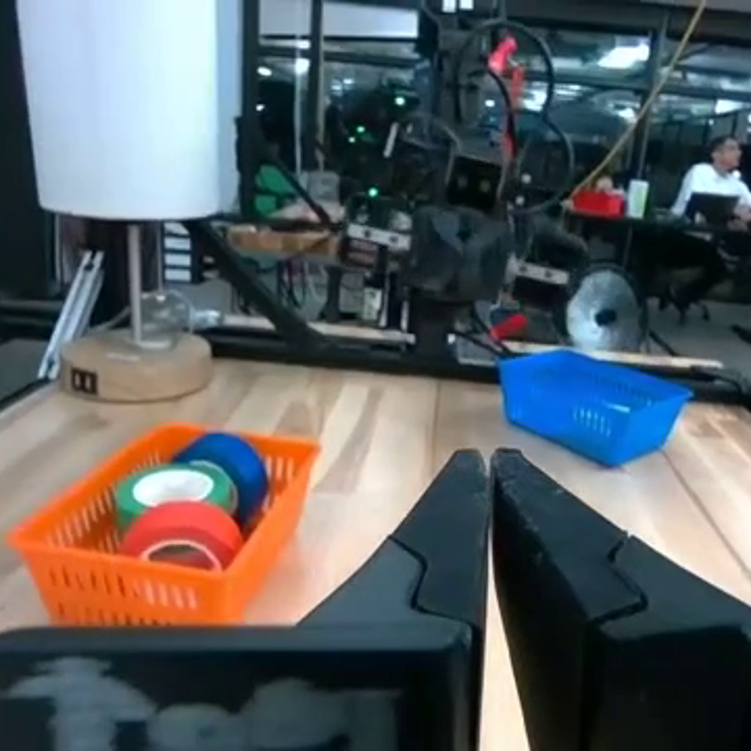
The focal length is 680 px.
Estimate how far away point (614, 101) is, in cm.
447.9
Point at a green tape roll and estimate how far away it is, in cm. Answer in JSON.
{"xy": [163, 482], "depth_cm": 38.9}
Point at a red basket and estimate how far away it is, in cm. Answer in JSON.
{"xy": [103, 587], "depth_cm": 31.5}
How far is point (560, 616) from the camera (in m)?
0.071
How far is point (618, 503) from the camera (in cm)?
52.0
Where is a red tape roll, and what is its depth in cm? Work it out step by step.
Pixel: (186, 533)
Endpoints: (134, 525), (242, 541)
Size in the image = sqrt((242 - 134)**2 + (541 - 525)**2) = 109 px
Physical size ~ 5.2 cm
Distance = focal length * physical size / size in the image = 680 * 5.2 / 109 = 32.4 cm
